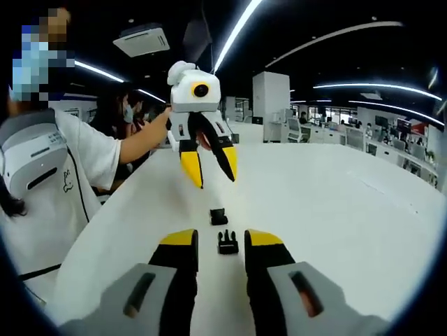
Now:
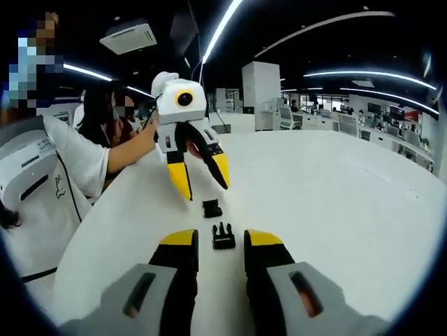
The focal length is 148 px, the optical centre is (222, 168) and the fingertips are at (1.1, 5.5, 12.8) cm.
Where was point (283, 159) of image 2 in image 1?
[288, 172]
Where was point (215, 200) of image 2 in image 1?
[222, 209]
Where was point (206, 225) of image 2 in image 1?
[212, 232]
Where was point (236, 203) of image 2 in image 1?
[241, 207]
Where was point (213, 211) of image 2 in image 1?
[219, 219]
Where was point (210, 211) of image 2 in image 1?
[217, 219]
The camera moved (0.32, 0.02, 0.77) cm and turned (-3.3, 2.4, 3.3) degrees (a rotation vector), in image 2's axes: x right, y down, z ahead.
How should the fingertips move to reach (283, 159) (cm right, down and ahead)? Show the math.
Match in image 1: (288, 172)
Lens distortion: small
Without the rotation = (288, 172) rotated by (3.3, -2.4, -3.3) degrees = (281, 160)
Disparity in x = 281 - 283 = -2 px, too small to triangulate
Depth by eye: about 33.0 cm
Right of the camera: about 14.4 cm
Down from the camera: about -2.3 cm
From the fingertips = (right, down, depth) - fingertips = (14.4, -2.3, 33.0) - (1.1, 5.5, 12.8) = (13.3, -7.8, 20.2) cm
Between the fingers? no
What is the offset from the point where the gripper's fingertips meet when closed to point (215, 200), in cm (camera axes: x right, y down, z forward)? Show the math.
Match in image 1: (222, 209)
Lens distortion: small
Without the rotation = (222, 209) rotated by (3.3, -2.4, -3.3) degrees = (218, 200)
Disparity in x = 218 - 215 = 3 px, too small to triangulate
Depth by eye: about 18.3 cm
Right of the camera = (x - centre x) * depth / focal length = (215 - 222) * 18.3 / 148 = -0.9 cm
Down from the camera = (y - centre y) * depth / focal length = (200 - 168) * 18.3 / 148 = 4.0 cm
From the fingertips = (right, down, depth) - fingertips = (-0.9, 4.0, 18.3) - (1.1, 5.5, 12.8) = (-2.0, -1.5, 5.5) cm
Between the fingers? no
